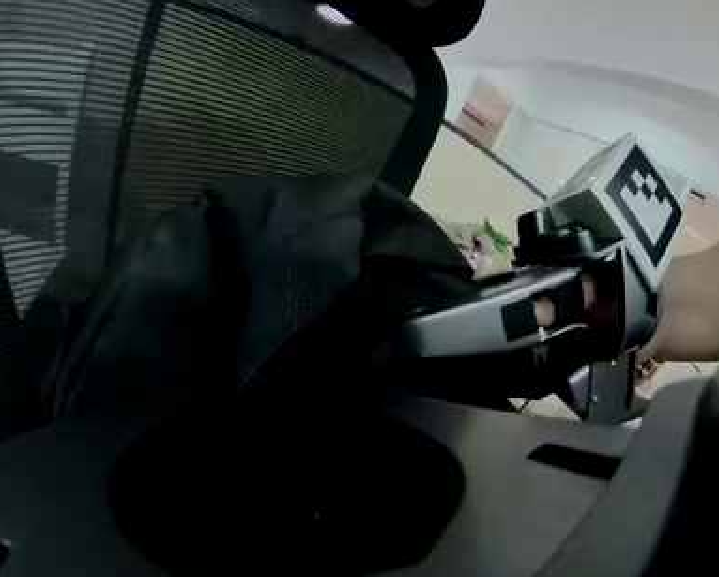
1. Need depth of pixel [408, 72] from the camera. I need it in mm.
Around 302 millimeters.
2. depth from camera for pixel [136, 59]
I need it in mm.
Around 103 millimeters.
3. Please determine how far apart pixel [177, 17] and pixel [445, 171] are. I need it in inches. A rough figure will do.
Around 32 inches.
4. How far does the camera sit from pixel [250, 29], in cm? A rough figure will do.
Around 15 centimeters.
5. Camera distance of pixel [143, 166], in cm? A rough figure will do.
Around 14 centimeters.
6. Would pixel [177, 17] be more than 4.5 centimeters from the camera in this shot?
Yes.
